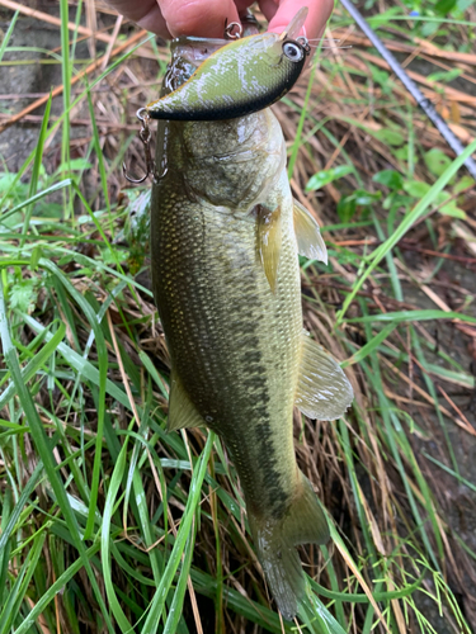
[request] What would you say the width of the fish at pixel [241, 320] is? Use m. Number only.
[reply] 0.056
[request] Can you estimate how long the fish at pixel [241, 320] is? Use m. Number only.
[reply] 0.241
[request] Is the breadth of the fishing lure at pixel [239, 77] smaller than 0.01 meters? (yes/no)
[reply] no
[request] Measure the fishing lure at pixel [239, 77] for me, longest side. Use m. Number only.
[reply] 0.063
